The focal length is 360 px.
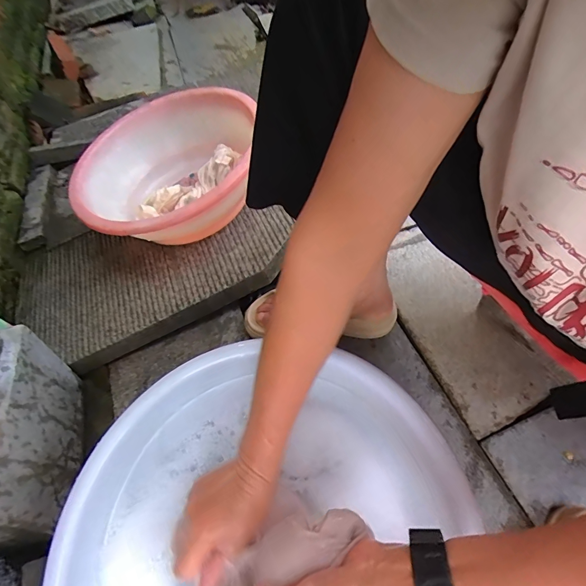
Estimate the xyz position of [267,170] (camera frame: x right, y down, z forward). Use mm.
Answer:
(-28, -136, 397)

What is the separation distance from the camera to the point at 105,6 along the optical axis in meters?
1.445

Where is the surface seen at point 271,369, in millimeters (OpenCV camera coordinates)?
(-19, 69, 321)

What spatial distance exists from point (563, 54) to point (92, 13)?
1884 mm

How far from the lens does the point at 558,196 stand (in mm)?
182

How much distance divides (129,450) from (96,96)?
3.699 feet

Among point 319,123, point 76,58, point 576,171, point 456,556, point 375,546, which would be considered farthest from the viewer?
point 76,58

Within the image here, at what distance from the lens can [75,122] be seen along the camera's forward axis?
98.0 centimetres

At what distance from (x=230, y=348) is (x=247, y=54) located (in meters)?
1.133

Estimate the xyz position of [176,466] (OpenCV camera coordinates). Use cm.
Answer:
(-14.2, 21.1, 43.5)

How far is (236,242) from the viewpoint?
63.3cm

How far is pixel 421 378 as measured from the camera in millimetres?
562

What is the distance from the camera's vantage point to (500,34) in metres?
0.176

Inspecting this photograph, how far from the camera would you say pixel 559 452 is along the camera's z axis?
0.489 m

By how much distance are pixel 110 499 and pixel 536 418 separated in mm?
562

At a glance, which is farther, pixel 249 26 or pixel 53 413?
pixel 249 26

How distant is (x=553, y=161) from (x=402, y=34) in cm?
9.9

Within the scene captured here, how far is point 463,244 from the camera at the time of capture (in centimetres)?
42.6

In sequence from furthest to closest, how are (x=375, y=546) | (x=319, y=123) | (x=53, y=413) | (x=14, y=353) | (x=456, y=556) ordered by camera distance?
(x=53, y=413) > (x=14, y=353) > (x=319, y=123) > (x=375, y=546) > (x=456, y=556)

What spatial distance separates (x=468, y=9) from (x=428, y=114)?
0.167ft

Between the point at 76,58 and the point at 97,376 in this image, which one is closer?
the point at 97,376

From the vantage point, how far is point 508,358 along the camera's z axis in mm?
567
